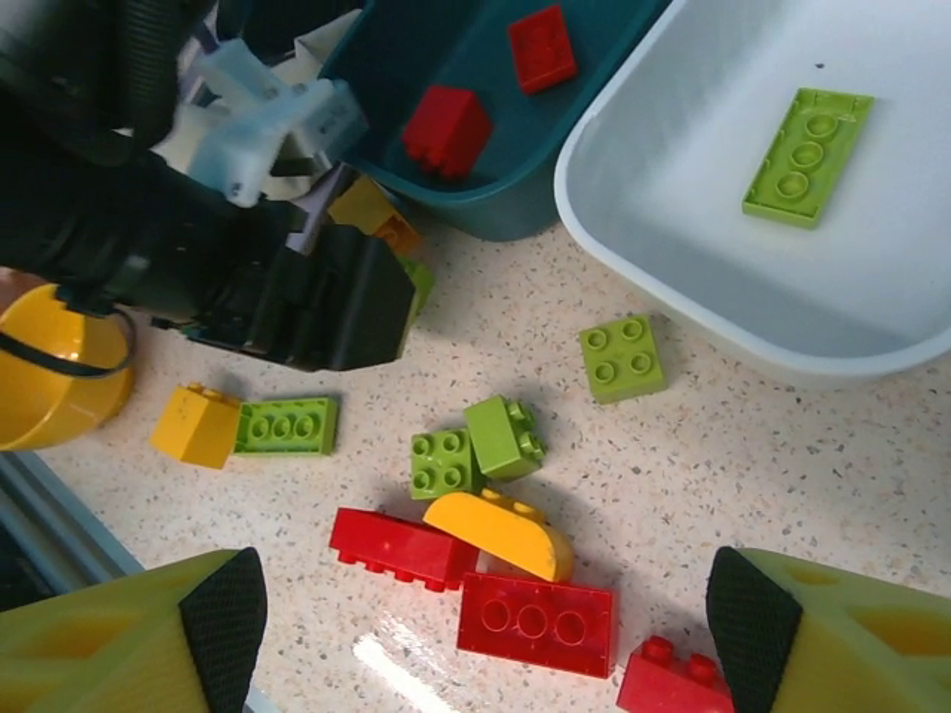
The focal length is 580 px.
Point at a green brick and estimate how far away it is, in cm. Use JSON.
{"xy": [804, 164], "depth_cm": 26.1}
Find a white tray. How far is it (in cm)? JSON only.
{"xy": [840, 303], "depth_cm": 24.4}
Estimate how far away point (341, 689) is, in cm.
28.0
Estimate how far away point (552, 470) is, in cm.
27.3
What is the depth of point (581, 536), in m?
0.259
